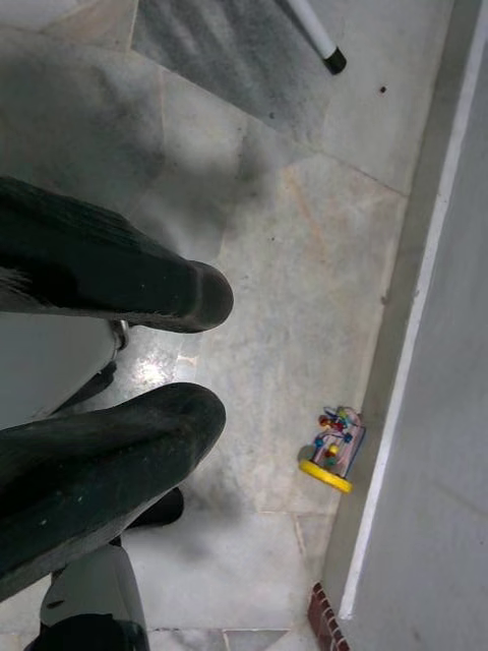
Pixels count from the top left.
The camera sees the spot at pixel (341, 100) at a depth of 672 millimetres.
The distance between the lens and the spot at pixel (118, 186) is 620 millimetres.
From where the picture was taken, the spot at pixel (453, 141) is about 616 millimetres away.
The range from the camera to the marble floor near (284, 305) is 669 millimetres.
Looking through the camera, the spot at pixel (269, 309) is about 666 millimetres away.
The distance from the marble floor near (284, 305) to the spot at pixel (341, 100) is 349 millimetres.
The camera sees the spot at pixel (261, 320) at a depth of 664 millimetres.
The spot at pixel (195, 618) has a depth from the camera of 679 millimetres.
